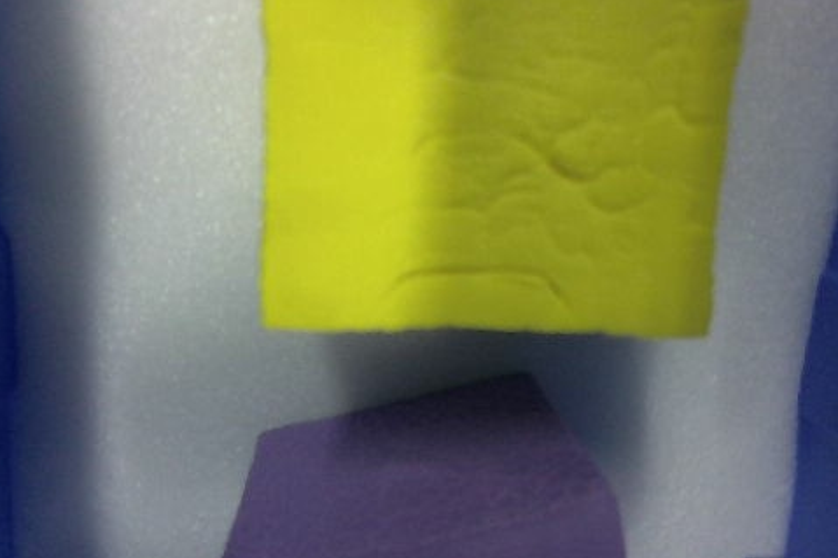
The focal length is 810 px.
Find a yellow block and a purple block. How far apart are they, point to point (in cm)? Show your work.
Yellow block: pixel (490, 116), depth ~ 9.9 cm
Purple block: pixel (438, 555), depth ~ 11.9 cm
Offset in the image plane ~ 6.1 cm
Depth offset = 11.9 - 9.9 = 2.0 cm
Total distance = sqrt(offset in the image plane**2 + depth offset**2) = sqrt(6.1**2 + 2.0**2) = 6.4 cm
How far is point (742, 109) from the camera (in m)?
0.161
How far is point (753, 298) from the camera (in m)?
0.170
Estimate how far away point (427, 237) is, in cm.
10.2
